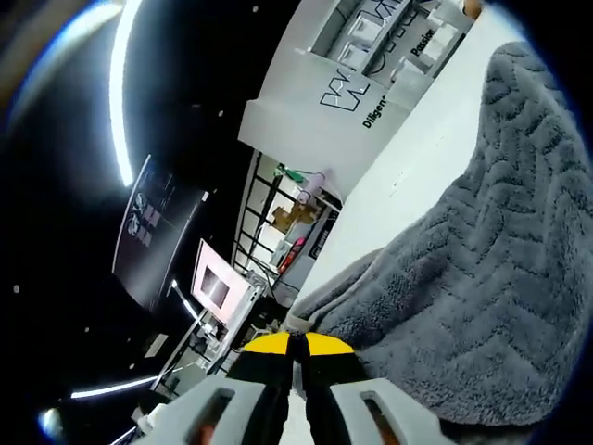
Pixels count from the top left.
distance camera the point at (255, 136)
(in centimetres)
Around 267.0 cm
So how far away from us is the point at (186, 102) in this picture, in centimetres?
Around 166.3 cm
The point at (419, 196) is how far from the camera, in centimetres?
Around 25.0 cm
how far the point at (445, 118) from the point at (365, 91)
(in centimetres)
Around 210.1 cm
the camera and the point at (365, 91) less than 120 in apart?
Yes
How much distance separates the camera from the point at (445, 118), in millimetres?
Around 267 mm
